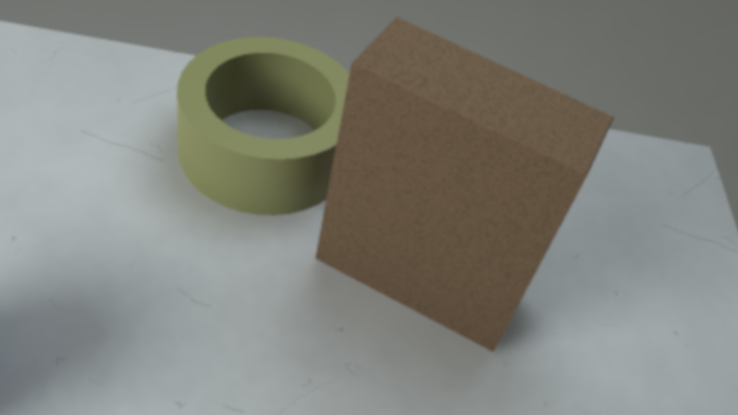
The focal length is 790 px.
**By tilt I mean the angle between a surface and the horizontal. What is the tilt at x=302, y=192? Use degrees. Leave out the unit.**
90

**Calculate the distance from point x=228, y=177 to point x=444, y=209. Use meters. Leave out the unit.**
0.136

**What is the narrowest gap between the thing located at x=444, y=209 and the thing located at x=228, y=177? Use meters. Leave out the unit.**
0.017

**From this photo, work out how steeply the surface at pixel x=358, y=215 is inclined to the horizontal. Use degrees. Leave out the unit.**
90

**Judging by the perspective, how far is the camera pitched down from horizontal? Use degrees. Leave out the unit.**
48

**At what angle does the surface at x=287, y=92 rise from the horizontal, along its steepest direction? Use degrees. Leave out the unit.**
90

